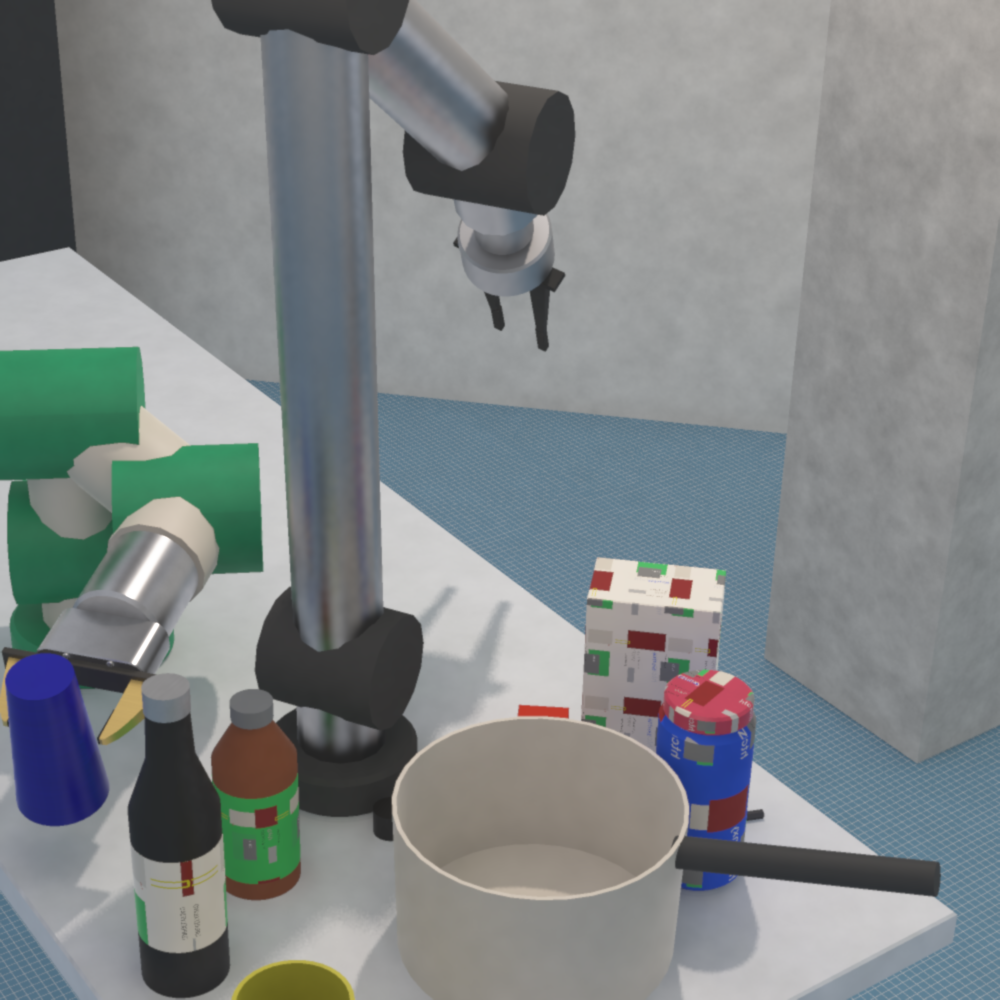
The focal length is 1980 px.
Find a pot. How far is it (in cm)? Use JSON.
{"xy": [567, 840], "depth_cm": 146.5}
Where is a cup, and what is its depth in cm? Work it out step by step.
Location: (52, 743)
Edge pixels: (21, 659), (72, 823)
Span in pixels = √((72 - 21)² + (823 - 659)²) = 172 px
Actual span ≈ 12.5 cm
Distance = focal length · actual span / span in pixels = 1980 · 12.5 / 172 = 143.9 cm
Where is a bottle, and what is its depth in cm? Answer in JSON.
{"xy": [257, 800], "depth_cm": 137.3}
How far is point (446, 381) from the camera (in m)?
3.776
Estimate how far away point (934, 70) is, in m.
2.425
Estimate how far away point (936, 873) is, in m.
1.239
